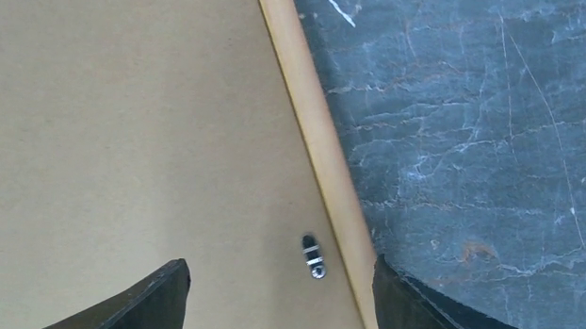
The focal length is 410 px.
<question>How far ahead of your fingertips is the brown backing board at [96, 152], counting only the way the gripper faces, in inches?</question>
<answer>That'd be 3.5 inches.</answer>
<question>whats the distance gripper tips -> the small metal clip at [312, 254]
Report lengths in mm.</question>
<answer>About 71 millimeters from the small metal clip at [312, 254].</answer>
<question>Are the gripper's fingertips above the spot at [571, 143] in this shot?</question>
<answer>No.</answer>
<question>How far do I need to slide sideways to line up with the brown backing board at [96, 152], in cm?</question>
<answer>Roughly 10.2 centimeters to the left.</answer>
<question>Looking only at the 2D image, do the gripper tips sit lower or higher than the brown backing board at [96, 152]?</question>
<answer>The gripper tips are lower in the 2D image.</answer>
